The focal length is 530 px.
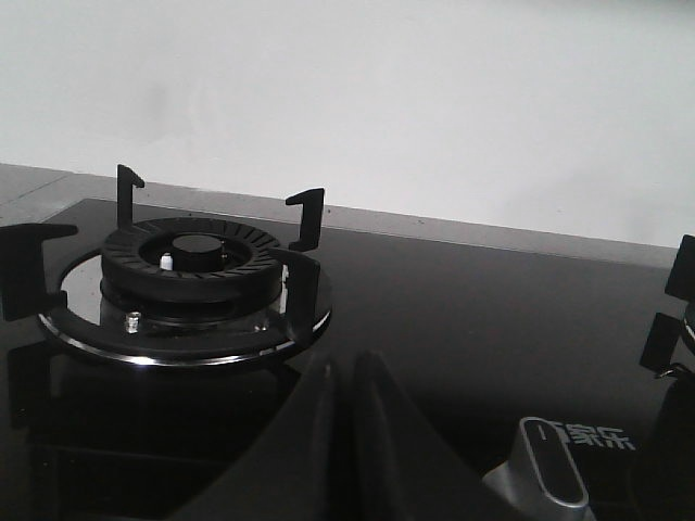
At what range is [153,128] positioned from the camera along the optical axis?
22.65 inches

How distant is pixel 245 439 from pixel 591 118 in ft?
1.659

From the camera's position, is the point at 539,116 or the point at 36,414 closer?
the point at 36,414

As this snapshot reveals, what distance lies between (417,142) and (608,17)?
0.734ft

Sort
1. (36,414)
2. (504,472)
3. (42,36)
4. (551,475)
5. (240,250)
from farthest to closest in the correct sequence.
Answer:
(42,36) → (240,250) → (36,414) → (504,472) → (551,475)

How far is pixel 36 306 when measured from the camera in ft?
0.907

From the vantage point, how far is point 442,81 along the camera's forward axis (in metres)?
0.562

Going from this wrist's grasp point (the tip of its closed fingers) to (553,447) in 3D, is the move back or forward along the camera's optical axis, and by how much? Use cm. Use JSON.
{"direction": "forward", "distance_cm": 8.1}

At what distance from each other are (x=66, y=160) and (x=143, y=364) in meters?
0.403

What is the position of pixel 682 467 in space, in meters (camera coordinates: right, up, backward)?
(0.154, -0.105, -0.249)

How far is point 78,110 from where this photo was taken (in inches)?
22.32

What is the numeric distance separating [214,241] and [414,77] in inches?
12.46

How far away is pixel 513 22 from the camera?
1.786ft

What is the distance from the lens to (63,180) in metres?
0.557

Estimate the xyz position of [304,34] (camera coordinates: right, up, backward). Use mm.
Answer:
(-44, 208, -546)

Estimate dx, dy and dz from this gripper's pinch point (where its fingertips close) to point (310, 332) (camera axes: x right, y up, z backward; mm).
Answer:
(-20, -17, -167)

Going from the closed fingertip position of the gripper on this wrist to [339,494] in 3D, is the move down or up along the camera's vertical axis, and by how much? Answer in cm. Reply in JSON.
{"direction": "down", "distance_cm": 6.7}

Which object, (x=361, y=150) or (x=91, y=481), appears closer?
(x=91, y=481)

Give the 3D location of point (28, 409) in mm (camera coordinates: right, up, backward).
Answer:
(-138, -74, -234)

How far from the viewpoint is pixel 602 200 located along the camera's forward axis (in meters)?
0.606

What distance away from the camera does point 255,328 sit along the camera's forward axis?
301 millimetres

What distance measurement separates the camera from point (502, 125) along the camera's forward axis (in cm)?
57.7

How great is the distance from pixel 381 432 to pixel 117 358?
22.4 centimetres

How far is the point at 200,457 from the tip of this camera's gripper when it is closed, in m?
0.133

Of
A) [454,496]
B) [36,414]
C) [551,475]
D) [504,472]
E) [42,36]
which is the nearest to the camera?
[454,496]

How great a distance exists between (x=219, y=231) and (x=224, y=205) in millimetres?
195

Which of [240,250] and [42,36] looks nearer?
[240,250]
